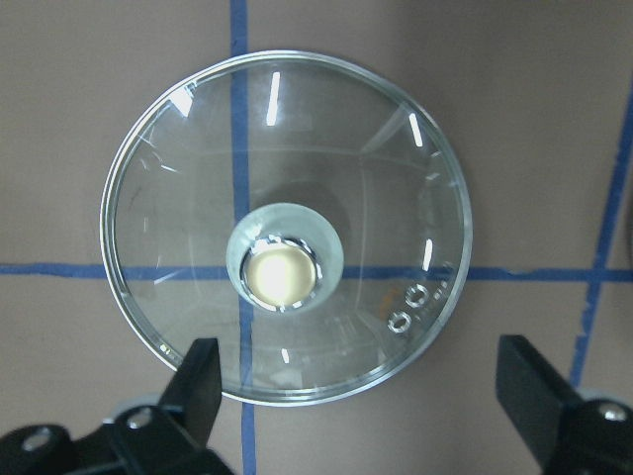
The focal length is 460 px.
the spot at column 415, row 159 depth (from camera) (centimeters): 30
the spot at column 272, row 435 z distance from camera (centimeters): 35
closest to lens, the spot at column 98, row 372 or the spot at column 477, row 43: spot at column 477, row 43
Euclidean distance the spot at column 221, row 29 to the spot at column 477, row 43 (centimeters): 16
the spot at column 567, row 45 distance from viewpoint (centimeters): 28
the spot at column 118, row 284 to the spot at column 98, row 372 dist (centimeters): 8
